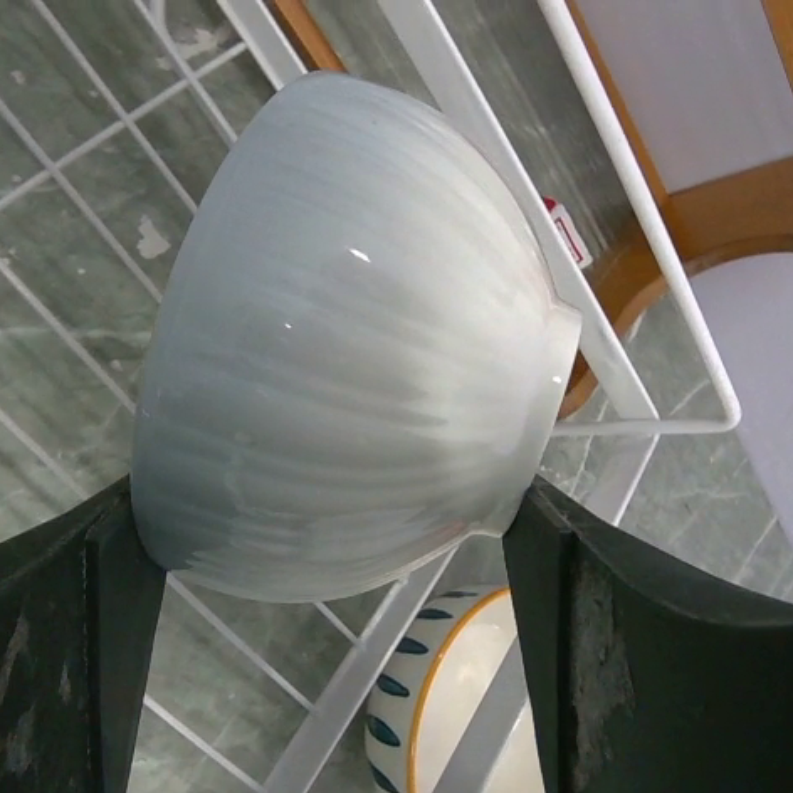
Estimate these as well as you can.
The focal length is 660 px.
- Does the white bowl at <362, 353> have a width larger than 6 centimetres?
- yes
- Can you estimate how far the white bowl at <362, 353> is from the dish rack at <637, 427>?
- about 14.6 centimetres
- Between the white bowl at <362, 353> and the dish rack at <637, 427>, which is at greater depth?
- the dish rack
